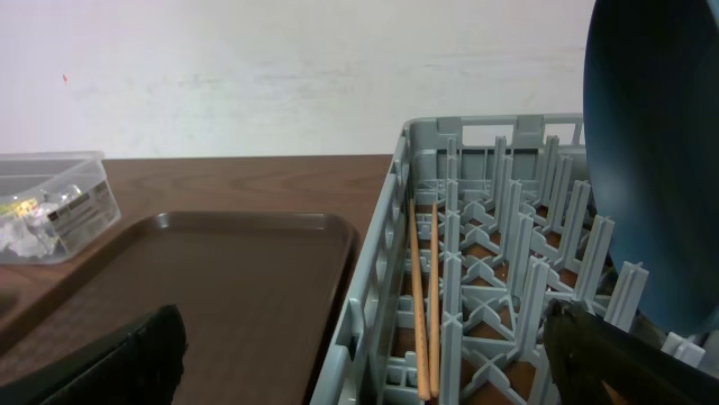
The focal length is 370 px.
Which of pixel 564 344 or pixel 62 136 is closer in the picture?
pixel 564 344

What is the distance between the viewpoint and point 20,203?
384 mm

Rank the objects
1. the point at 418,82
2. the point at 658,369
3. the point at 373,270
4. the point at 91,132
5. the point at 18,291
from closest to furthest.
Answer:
the point at 658,369, the point at 373,270, the point at 18,291, the point at 418,82, the point at 91,132

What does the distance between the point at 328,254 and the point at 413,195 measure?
5.73 inches

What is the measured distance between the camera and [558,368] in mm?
81

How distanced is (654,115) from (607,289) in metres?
0.150

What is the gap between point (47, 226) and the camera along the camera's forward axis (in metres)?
0.414

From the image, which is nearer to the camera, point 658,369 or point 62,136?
point 658,369

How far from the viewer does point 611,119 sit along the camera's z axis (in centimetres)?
26.4

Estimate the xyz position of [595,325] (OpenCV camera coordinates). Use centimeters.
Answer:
(5.0, 2.6, 7.6)

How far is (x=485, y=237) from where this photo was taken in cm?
37.9

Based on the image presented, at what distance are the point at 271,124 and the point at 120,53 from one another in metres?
0.293

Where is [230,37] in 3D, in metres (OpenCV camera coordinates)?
(-0.203, -0.264, 0.587)

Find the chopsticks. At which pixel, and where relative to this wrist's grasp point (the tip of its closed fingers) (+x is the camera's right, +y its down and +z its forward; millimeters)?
(435, 295), offset (69, 47, 220)

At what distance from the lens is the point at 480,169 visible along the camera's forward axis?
48.1 centimetres

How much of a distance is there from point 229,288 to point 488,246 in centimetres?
26.6

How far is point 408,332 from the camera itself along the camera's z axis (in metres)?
0.294

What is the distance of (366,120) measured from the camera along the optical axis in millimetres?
611
